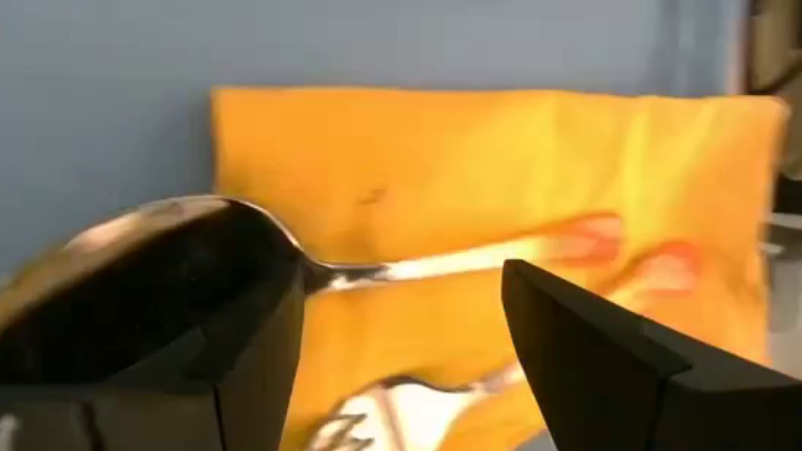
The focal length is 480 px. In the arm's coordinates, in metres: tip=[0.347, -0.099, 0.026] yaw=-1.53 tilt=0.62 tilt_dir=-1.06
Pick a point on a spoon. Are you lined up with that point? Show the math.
Spoon: pixel (133, 284)
Going straight down, the gripper lands at: (342, 257)
Error right in the image ≈ -0.053 m
Error up in the image ≈ 0.001 m
Image right, in the arm's axes = (cos(yaw), sin(yaw)) = (cos(-1.53), sin(-1.53)) = (0.041, -0.999)
Image up, in the arm's axes = (-sin(yaw), cos(yaw)) = (0.999, 0.041)
Move = error right · image right + error up · image up = -0.053 · (0.041, -0.999) + 0.001 · (0.999, 0.041) = (-0.001, 0.053) m
Target = tip + move = (0.347, -0.099) + (-0.001, 0.053) = (0.346, -0.046) m
Length of the move = √((-0.001)² + 0.053²) = 0.053 m
Lined up (within 0.02 m)? 0.053 ≥ 0.02, so no
